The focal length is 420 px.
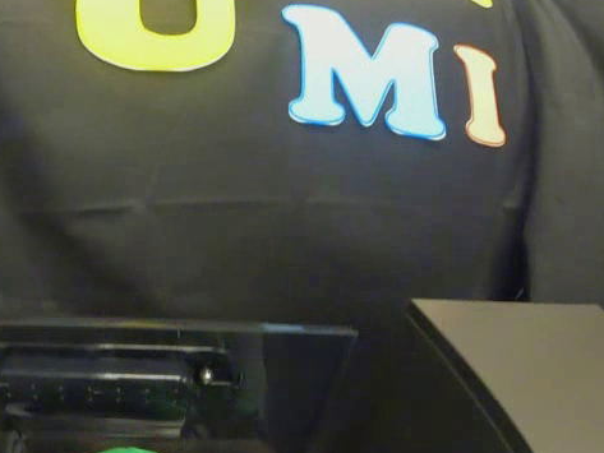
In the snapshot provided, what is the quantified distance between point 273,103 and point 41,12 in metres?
0.44

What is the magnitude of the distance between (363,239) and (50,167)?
0.62m

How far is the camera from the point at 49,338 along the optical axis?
21.3cm

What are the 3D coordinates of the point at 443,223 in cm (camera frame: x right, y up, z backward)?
(34.8, 2.2, -97.6)

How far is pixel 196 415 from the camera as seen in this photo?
0.873ft

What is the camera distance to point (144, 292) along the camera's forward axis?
0.71 m

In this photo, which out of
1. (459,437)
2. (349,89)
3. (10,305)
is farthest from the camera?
(349,89)

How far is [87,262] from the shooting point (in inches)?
25.20

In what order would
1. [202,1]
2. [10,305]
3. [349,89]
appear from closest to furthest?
[10,305]
[202,1]
[349,89]

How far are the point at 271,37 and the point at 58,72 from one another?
15.36 inches

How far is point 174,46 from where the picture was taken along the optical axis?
2.128ft

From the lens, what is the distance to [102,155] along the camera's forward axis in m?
0.62

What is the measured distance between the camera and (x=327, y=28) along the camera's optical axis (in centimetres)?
76.7

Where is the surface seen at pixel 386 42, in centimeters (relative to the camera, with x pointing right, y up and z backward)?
(22.4, 45.0, -81.5)

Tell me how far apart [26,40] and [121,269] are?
19.32 inches

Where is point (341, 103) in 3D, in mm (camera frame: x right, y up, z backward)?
(97, 278, -811)

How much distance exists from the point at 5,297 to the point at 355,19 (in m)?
0.93

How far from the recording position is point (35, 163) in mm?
554

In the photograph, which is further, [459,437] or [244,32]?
[244,32]

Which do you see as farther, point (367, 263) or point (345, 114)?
point (367, 263)

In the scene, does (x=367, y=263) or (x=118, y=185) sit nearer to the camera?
(x=118, y=185)

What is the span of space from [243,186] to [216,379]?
0.54 meters

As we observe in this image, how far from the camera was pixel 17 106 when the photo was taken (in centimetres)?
51.8
